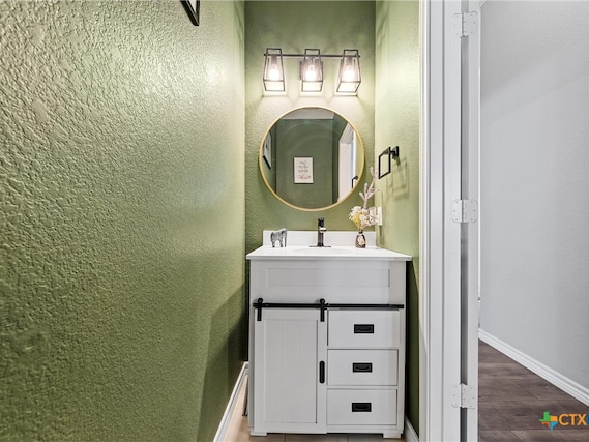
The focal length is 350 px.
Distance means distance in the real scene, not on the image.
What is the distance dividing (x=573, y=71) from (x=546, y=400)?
1.92 meters

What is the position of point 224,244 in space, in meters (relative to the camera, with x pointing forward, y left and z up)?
(1.74, 0.35, -0.12)

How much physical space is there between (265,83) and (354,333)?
69.3 inches

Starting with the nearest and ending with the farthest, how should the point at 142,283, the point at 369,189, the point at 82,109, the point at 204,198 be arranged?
1. the point at 82,109
2. the point at 142,283
3. the point at 204,198
4. the point at 369,189

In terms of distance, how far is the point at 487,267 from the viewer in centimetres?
298

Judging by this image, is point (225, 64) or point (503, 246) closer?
point (225, 64)

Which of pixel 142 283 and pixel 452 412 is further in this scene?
pixel 452 412

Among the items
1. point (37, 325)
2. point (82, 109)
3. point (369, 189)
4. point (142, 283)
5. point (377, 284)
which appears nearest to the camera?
point (37, 325)

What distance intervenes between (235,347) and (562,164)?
230 centimetres

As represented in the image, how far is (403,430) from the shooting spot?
1668 millimetres

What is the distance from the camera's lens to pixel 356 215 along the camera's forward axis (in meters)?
2.33

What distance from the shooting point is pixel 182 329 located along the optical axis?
1.08 metres

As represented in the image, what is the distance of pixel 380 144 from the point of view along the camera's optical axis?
2.34 m

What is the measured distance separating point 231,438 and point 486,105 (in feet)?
10.2

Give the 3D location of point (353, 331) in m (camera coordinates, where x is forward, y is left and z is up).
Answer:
(1.66, -0.28, -0.53)

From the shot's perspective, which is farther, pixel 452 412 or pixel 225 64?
pixel 225 64

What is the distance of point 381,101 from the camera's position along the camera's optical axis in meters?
2.31

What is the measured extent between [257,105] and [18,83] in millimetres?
2193

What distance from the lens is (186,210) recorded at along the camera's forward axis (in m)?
1.12

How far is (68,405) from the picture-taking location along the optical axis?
1.72ft

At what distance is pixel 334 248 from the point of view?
2217 mm

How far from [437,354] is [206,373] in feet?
3.07

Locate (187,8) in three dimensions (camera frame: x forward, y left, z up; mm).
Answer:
(1084, 330, 657)
